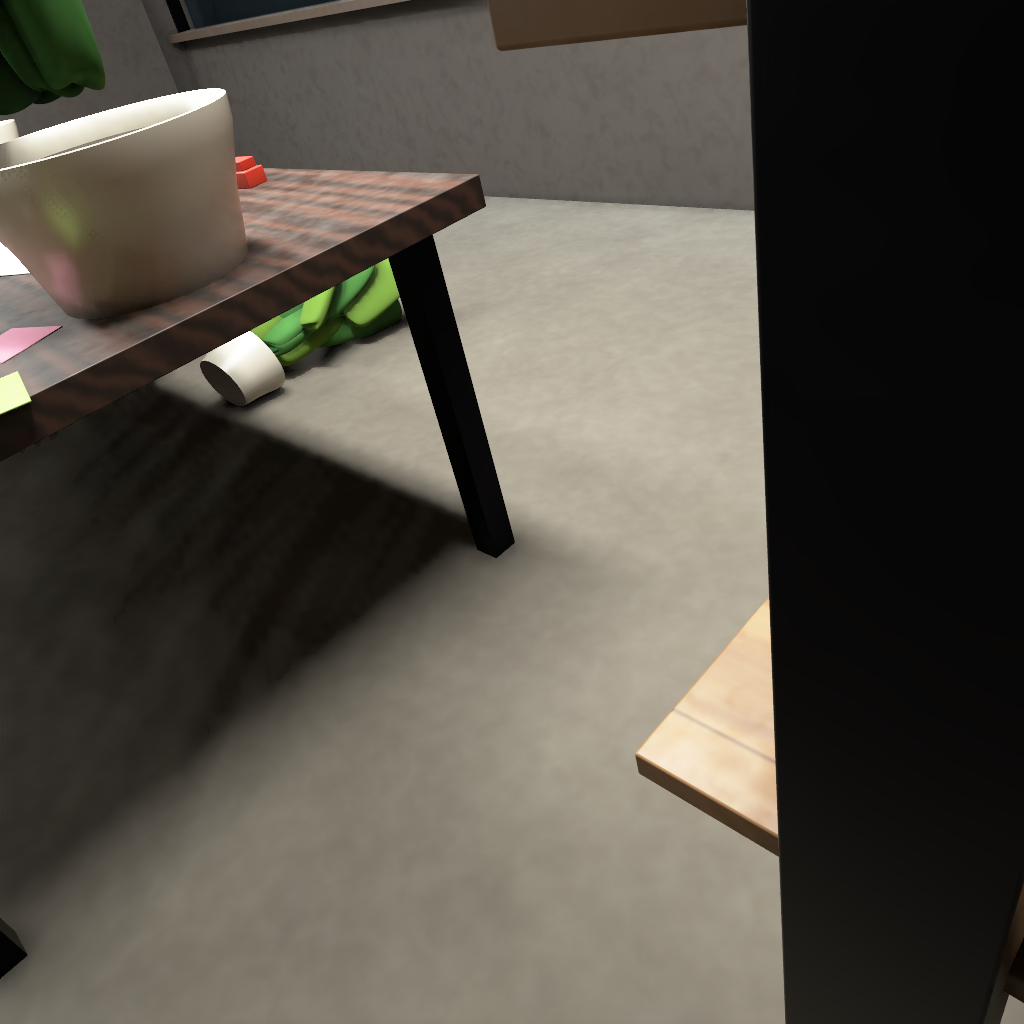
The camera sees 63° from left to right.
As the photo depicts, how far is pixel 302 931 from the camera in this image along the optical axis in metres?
1.15

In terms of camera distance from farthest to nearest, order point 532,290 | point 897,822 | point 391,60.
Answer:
point 391,60 → point 532,290 → point 897,822

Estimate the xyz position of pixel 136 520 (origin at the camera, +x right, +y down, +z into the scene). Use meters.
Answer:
(-0.983, 0.022, 2.164)

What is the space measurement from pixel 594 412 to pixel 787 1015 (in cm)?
177.5

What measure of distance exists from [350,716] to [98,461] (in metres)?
1.51

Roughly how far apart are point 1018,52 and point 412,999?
1163mm

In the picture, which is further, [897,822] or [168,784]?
[168,784]

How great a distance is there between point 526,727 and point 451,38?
127.89 inches

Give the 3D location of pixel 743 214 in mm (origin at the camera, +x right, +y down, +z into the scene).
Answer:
(846, -1087, 3020)

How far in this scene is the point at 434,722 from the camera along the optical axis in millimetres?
1402

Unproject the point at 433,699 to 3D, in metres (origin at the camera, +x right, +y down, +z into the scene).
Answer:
(-0.137, 0.328, 1.444)

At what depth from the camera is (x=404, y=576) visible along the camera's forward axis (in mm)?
1738

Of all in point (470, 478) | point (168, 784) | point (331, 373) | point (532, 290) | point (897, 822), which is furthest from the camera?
point (532, 290)

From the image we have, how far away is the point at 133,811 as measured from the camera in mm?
1385

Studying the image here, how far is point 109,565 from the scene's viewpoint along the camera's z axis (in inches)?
79.36

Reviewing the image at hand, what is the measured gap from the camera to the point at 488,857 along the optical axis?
3.873 ft

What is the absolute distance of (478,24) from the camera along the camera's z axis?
3.40 metres

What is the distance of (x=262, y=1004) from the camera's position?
1.08 m

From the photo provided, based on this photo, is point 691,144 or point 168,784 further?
point 691,144

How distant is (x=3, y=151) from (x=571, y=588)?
1140 millimetres

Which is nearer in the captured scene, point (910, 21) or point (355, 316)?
point (910, 21)

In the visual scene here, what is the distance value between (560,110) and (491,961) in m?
3.20

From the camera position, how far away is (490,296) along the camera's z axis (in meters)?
2.90
